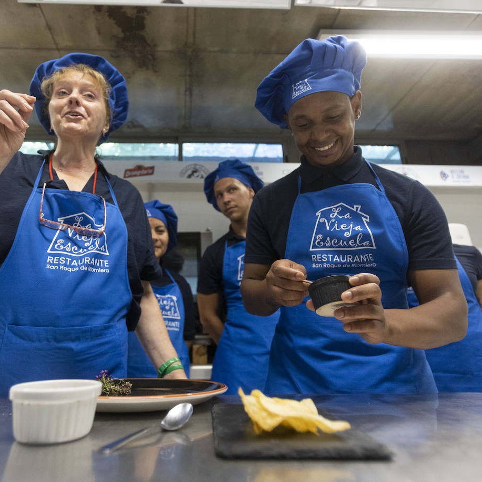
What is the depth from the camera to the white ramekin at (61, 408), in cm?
53.4
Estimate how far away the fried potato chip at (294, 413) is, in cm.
53.7
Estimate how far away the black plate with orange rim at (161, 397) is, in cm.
75.7
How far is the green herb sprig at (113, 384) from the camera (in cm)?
84.2
